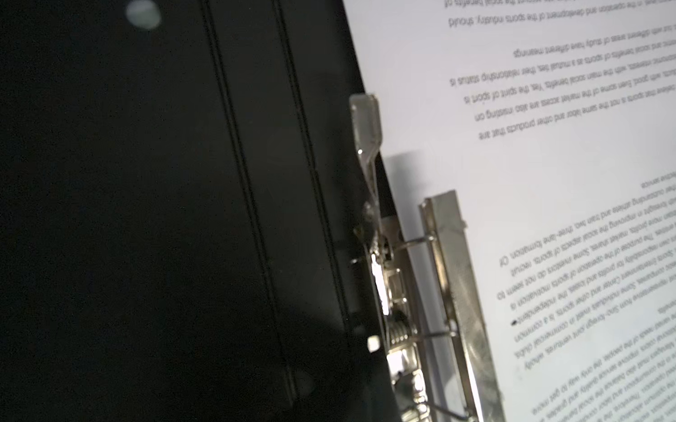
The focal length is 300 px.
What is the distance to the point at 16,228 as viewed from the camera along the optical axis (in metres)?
0.081

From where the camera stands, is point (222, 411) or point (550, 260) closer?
point (222, 411)

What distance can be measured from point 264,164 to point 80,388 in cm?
6.9

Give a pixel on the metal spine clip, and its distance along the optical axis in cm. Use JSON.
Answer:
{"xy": [460, 314], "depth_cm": 8.4}

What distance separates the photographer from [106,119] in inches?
3.34

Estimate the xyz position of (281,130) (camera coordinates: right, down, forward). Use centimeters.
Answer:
(-1.6, -2.3, 9.4)

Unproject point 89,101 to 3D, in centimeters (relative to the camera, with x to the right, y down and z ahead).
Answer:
(-6.2, -2.6, 8.4)

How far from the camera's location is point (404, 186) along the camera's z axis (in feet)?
0.327

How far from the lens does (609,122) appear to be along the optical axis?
0.123 metres

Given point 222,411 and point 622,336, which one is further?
point 622,336

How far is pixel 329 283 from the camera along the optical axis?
0.315 feet

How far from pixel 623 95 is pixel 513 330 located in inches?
4.44

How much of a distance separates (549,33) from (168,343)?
169 millimetres

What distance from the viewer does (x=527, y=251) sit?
0.365 feet

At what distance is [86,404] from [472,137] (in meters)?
0.134

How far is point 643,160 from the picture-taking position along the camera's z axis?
0.127 m

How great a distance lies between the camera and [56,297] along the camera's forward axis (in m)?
0.082
